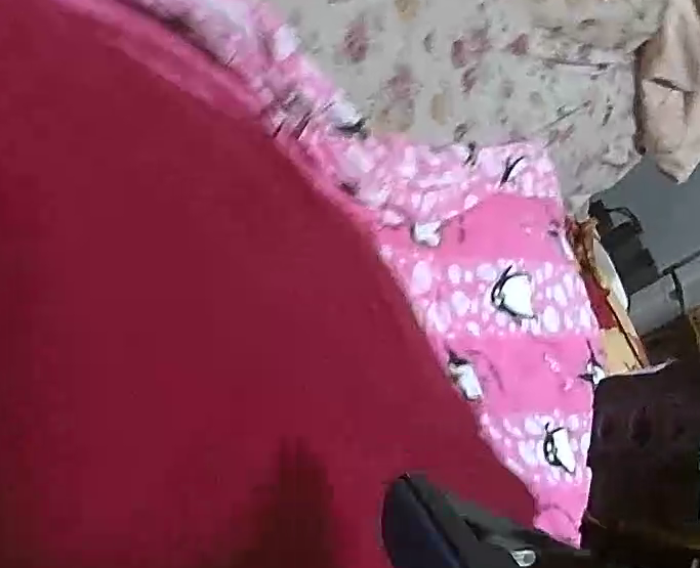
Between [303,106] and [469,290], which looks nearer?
[303,106]

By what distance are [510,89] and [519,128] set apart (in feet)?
0.137

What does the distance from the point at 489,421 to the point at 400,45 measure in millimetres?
278

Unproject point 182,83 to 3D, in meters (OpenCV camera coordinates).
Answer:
(-0.083, -0.107, 0.312)

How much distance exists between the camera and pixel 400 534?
118mm

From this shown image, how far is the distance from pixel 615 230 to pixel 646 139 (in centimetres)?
21.3

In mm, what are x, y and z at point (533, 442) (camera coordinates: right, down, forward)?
(148, 117, 467)

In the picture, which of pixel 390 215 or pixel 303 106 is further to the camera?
pixel 390 215

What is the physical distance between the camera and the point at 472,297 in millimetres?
518

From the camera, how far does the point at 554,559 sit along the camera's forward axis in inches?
6.23

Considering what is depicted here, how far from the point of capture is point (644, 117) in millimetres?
812

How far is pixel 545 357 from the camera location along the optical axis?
1.757 feet

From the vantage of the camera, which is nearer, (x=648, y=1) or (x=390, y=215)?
(x=390, y=215)

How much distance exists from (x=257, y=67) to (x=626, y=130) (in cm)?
67.6

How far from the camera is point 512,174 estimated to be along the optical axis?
56.6cm

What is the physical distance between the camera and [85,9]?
24.9 centimetres

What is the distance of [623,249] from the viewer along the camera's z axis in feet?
3.271
